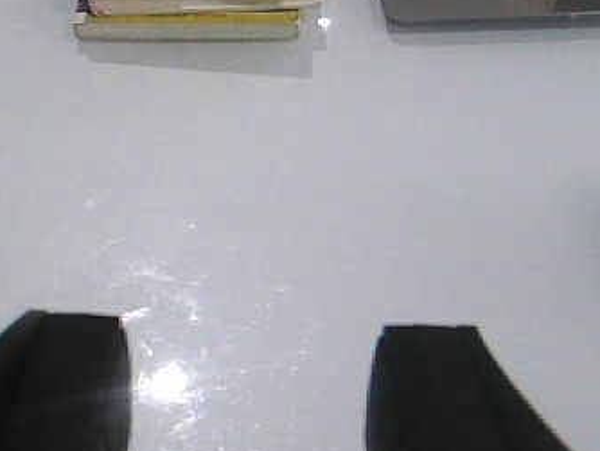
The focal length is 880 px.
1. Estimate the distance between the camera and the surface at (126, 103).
55 cm
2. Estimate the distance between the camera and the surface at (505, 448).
9 cm
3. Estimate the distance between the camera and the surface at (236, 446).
41 cm
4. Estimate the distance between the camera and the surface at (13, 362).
10 cm
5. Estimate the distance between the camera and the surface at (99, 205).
50 cm
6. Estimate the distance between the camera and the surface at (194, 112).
55 cm
